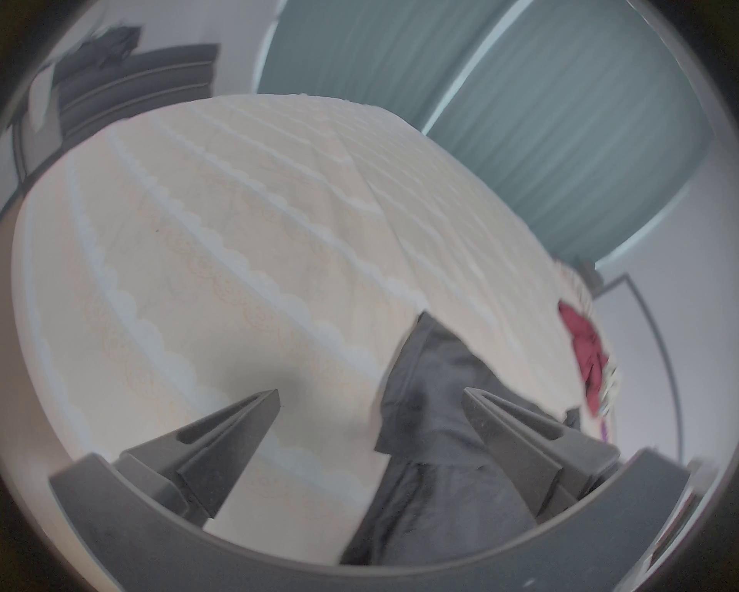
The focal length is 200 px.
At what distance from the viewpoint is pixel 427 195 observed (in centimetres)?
36.1

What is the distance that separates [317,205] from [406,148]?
0.491 metres

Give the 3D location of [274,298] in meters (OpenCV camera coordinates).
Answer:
(-0.065, 0.002, 0.131)

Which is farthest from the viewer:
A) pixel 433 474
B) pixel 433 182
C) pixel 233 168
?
pixel 433 182

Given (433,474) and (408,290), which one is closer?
(433,474)

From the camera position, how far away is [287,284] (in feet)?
0.462

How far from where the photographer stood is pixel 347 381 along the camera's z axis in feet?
0.418

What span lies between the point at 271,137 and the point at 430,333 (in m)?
0.353

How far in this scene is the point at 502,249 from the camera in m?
0.440

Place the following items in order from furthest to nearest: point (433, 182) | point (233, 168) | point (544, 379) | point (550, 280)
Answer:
1. point (550, 280)
2. point (433, 182)
3. point (544, 379)
4. point (233, 168)

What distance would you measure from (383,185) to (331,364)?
10.95 inches

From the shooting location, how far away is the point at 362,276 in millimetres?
178

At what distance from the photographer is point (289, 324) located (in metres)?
0.127

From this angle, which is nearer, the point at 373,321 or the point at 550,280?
the point at 373,321

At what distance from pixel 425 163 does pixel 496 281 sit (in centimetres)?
40.8

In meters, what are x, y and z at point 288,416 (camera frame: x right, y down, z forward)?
(-0.046, 0.069, 0.100)

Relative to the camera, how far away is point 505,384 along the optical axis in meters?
0.204

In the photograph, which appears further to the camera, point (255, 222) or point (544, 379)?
point (544, 379)

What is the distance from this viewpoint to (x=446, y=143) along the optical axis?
1129 millimetres

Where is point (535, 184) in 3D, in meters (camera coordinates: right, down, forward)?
(1.208, -0.800, 1.054)

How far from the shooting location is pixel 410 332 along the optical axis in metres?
0.173

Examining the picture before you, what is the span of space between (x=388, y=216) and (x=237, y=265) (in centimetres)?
19.1

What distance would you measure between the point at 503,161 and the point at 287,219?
1.598 meters
